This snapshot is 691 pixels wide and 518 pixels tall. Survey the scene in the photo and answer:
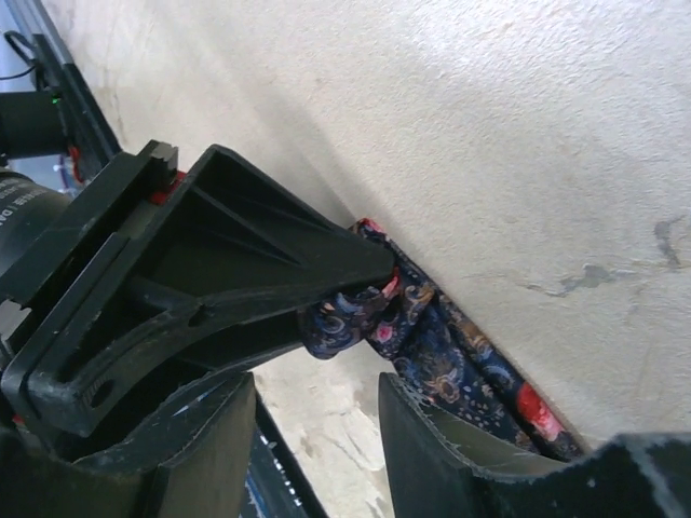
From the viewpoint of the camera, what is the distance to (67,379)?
105 mm

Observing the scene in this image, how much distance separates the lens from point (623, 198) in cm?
12.2

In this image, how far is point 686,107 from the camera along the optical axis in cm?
10.8

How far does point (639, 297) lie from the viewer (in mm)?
126

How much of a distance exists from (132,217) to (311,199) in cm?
8.9

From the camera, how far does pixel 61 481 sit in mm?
40

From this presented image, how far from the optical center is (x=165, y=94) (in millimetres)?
306

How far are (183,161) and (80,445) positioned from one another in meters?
0.219

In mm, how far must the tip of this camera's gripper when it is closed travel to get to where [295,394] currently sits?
143

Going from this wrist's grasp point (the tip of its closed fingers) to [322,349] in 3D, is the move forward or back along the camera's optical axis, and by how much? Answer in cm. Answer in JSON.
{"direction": "forward", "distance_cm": 3.7}

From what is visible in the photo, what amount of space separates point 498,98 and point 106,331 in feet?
0.418

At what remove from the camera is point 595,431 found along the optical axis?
0.144 m

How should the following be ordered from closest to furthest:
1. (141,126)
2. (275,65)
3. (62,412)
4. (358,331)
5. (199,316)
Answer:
(62,412) → (199,316) → (358,331) → (275,65) → (141,126)

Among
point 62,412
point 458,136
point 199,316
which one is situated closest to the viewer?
point 62,412

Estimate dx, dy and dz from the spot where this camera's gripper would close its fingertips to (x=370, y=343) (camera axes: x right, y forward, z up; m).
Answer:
(0.020, 0.046, 0.003)

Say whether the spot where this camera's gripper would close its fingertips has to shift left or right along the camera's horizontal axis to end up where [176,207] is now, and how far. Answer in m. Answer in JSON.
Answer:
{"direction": "left", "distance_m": 0.042}

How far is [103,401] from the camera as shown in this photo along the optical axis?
114 millimetres

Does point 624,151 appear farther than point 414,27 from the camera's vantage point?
No

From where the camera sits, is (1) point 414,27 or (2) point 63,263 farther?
(1) point 414,27

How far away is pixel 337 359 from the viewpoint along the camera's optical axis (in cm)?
23.7

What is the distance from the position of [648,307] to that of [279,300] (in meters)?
0.103

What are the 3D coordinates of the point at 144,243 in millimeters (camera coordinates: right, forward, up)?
(-58, 131, 4)

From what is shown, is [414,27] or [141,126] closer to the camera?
[414,27]

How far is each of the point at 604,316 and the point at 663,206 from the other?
0.111 feet

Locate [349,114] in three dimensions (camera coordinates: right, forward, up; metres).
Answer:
(0.001, 0.186, 0.057)

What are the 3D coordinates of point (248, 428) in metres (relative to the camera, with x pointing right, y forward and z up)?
(-0.026, 0.124, -0.046)
